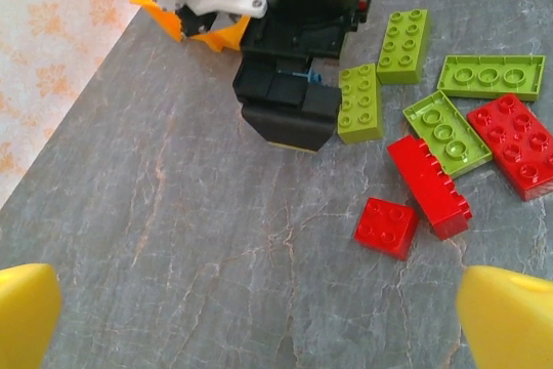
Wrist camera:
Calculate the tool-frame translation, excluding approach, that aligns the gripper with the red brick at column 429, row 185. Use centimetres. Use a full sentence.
In the end effector's frame, pointing the fingers straight at the red brick at column 429, row 185 calls for a shift of 10.8 centimetres to the right and 6.6 centimetres down.
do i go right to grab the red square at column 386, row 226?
Yes
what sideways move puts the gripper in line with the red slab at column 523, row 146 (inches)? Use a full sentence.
Lining my fingers up with the red slab at column 523, row 146 takes a sideways move of 6.5 inches to the right.
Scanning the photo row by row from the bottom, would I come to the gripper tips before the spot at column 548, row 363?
No.
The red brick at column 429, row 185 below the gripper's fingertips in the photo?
No.
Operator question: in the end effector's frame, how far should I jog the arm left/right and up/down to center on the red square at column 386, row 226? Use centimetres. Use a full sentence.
The alignment correction needed for the red square at column 386, row 226 in the tool frame is 8.5 centimetres to the right and 9.8 centimetres down.
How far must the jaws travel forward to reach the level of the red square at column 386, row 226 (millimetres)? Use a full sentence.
The axial distance from the jaws to the red square at column 386, row 226 is 144 millimetres.
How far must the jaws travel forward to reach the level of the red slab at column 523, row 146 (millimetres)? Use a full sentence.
The axial distance from the jaws to the red slab at column 523, row 146 is 153 millimetres.
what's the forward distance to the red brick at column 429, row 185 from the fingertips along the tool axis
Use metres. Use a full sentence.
Measured along the approach axis, the fingertips are short of the red brick at column 429, row 185 by 0.145 metres.
